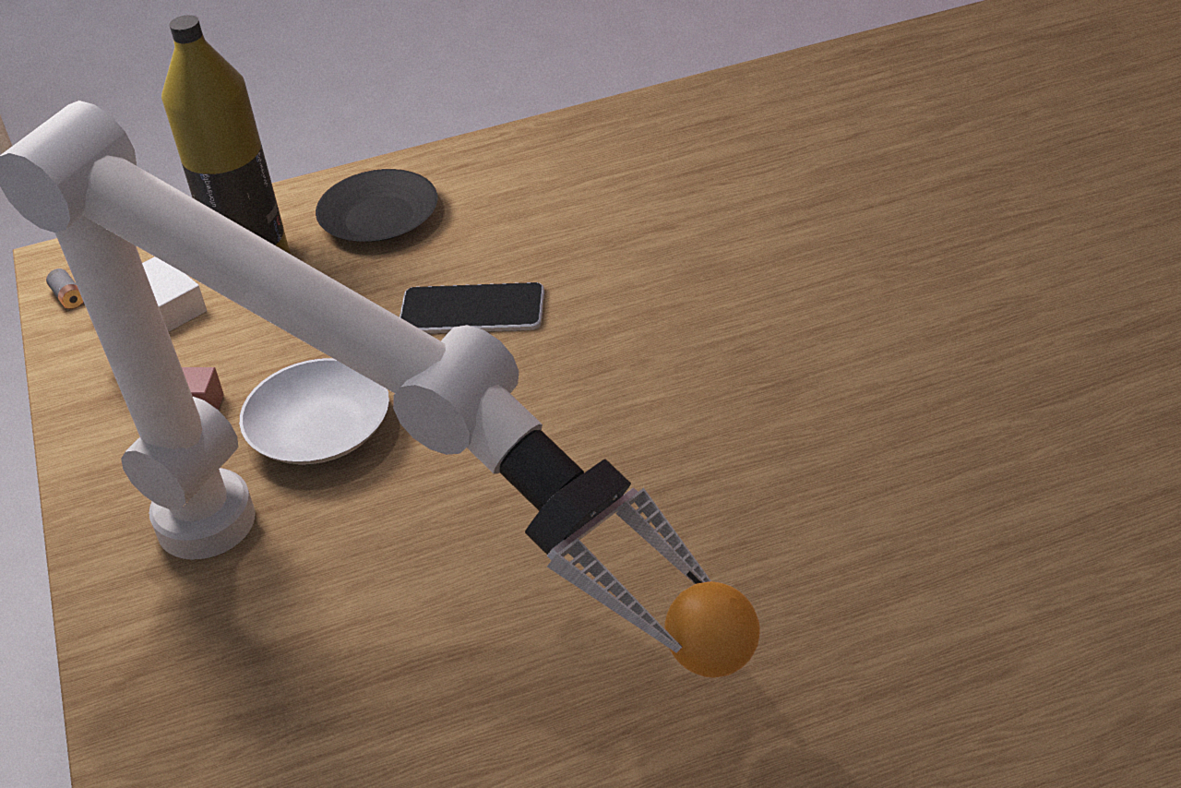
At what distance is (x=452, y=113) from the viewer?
3.201m

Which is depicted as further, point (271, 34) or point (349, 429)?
point (271, 34)

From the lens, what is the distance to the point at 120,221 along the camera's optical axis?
1.175 metres

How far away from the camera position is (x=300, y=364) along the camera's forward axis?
157.8 cm

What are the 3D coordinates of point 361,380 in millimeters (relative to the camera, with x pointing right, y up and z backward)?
(-236, 14, -1570)

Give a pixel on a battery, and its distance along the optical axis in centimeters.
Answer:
(65, 288), 171.7 centimeters

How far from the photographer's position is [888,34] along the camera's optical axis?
2031 mm

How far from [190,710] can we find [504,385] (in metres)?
0.398

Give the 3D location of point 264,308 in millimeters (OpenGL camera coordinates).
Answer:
(-254, 67, -1190)

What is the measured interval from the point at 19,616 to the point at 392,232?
0.942m

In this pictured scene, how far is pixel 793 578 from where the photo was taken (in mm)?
1359

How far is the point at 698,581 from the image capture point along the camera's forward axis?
120.9 cm

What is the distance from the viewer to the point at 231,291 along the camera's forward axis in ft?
3.897

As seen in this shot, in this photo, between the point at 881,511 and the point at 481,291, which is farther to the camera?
the point at 481,291

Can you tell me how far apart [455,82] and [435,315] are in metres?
1.741

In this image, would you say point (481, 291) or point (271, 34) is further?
point (271, 34)

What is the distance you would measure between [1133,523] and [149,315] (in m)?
0.883

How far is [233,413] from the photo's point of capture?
1.578m

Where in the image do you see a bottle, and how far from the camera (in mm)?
(219,135), 1601 mm
